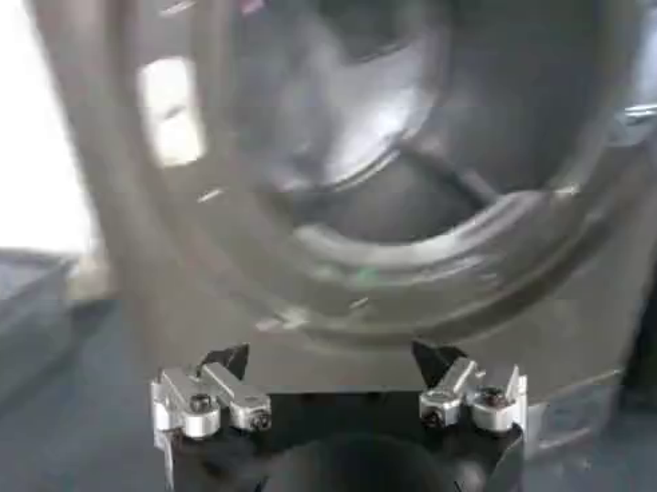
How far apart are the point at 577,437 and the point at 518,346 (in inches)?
10.03

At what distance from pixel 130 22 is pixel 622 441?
94.2cm

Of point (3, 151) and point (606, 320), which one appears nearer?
point (606, 320)

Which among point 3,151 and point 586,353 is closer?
point 586,353

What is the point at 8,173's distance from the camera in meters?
0.99

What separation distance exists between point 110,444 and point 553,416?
0.77m

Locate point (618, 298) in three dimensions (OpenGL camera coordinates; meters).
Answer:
(0.427, -0.078, -0.658)

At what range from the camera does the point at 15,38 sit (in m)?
0.90

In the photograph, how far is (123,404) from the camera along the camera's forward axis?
2.858 ft

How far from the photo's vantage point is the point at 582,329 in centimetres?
66.2

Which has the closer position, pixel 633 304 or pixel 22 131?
pixel 633 304

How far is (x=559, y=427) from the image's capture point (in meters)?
0.73

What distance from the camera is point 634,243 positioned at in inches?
24.55

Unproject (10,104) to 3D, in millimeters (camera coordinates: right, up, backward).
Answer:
(-698, 309, -943)

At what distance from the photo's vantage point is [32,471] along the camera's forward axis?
2.412 ft

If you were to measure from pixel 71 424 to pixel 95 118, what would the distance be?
0.70 meters

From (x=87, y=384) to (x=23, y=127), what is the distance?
59.2 centimetres

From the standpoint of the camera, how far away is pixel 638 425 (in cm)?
79.0

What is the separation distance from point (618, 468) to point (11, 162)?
134.9cm

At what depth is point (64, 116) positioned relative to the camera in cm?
38.2

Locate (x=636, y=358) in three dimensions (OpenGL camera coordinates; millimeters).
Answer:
(551, -203, -799)
